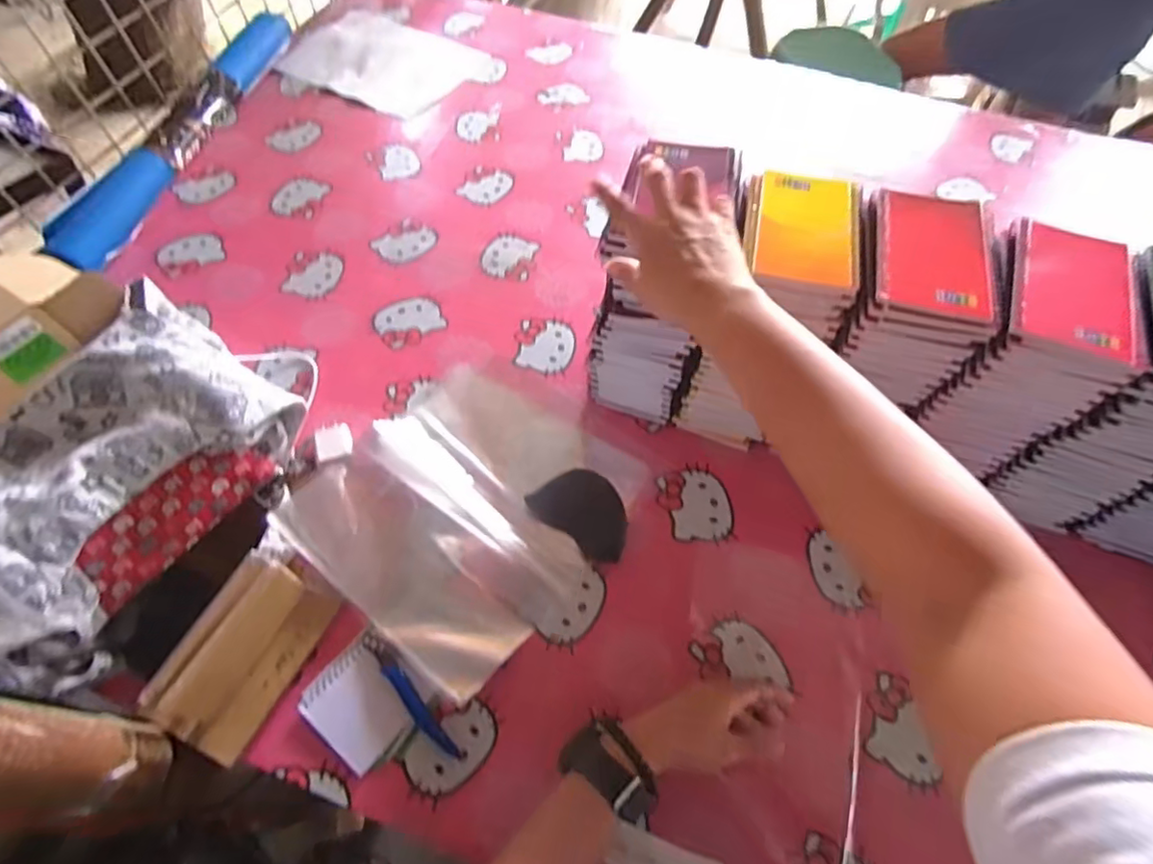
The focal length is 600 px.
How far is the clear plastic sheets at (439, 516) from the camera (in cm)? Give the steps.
Opposite edges: (366, 620), (581, 405)
Real size ≈ 30.7 cm
Apparent size = √((581 - 366)² + (620 - 405)²) = 304 px
Depth = focal length × real size / apparent size = 600 × 30.7 / 304 = 60.6 cm
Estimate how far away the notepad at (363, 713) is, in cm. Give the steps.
Opposite edges: (304, 719), (386, 646)
Real size ≈ 9.4 cm
Apparent size = √((386 - 304)² + (719 - 646)²) = 110 px
Depth = focal length × real size / apparent size = 600 × 9.4 / 110 = 51.3 cm
